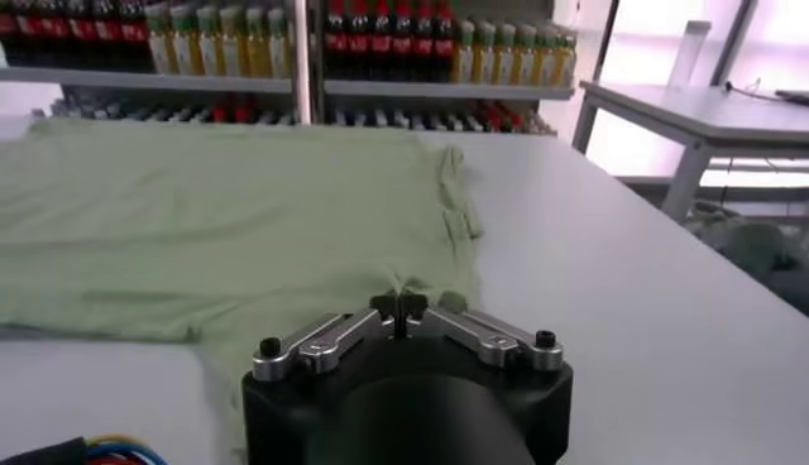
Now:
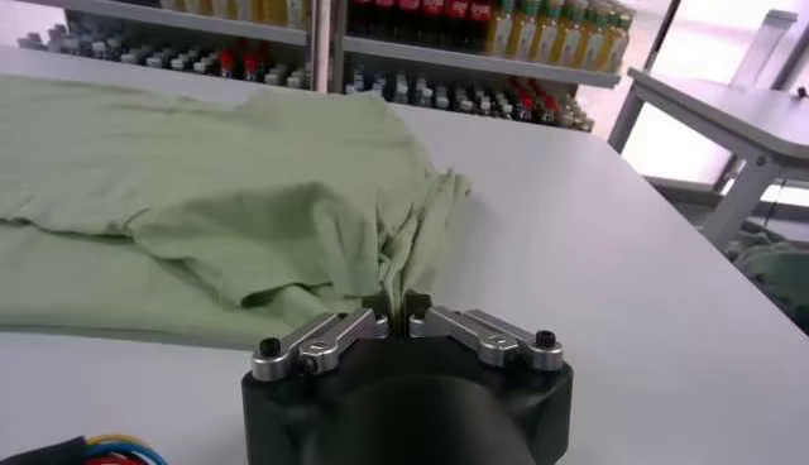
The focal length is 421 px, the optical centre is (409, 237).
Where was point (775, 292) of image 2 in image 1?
[742, 262]
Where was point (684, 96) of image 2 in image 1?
[629, 99]
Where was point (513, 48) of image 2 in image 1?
[477, 75]
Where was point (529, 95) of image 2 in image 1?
[496, 114]
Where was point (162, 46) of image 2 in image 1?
[157, 106]
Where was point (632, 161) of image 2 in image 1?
[597, 161]
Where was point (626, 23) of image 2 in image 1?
[572, 43]
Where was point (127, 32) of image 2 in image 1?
[122, 99]
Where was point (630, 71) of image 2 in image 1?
[581, 83]
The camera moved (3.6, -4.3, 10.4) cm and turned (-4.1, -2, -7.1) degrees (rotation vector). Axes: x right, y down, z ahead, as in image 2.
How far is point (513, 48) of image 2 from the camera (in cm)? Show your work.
Match in image 1: (477, 75)
Lens distortion: small
With the camera's turn undone = (477, 75) rotated by (4.1, 2, 7.1) degrees = (517, 49)
Disparity in x = 517 - 513 = 4 px, too small to triangulate
Estimated depth ≈ 128.1 cm
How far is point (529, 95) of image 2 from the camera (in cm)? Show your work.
Match in image 1: (496, 114)
Lens distortion: small
With the camera's turn undone = (496, 114) rotated by (4.1, 2, 7.1) degrees = (531, 93)
Disparity in x = 531 - 529 = 2 px, too small to triangulate
Estimated depth ≈ 148.2 cm
